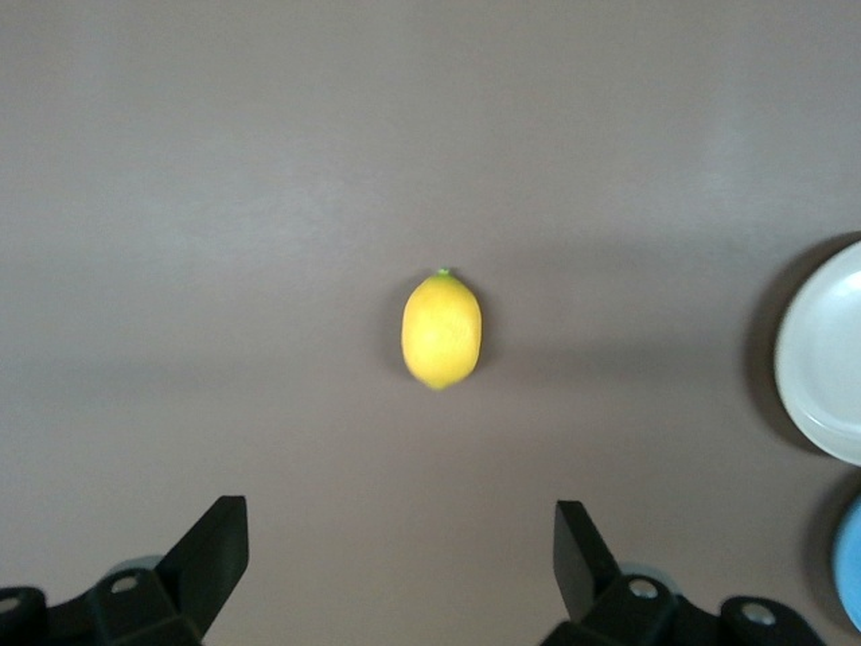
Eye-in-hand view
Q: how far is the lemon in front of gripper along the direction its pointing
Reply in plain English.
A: Approximately 22.9 cm.
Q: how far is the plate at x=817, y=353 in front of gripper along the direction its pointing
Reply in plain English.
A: Approximately 26.9 cm.
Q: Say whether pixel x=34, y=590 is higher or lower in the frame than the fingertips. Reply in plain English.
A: Pixel x=34, y=590 is lower in the frame.
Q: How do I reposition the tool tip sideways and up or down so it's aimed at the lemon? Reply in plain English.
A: Translate 1.4 cm right and 3.9 cm up.
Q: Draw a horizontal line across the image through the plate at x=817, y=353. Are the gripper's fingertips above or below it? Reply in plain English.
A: In the image, the gripper's fingertips are below the plate at x=817, y=353.
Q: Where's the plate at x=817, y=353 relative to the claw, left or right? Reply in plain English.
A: Confirmed: right.
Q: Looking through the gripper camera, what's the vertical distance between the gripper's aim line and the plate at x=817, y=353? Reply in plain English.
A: A correction of 1.9 cm up.
